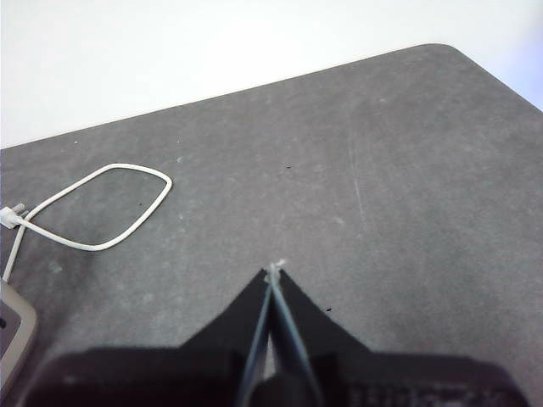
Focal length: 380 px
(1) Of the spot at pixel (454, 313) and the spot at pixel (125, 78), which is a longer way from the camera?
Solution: the spot at pixel (125, 78)
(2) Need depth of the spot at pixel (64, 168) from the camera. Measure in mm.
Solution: 665 mm
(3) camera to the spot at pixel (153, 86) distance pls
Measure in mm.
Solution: 737 mm
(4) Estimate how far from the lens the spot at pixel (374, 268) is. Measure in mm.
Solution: 410 mm
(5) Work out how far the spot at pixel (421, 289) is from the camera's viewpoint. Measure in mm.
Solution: 383 mm
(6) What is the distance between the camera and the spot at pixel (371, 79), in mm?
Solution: 709 mm
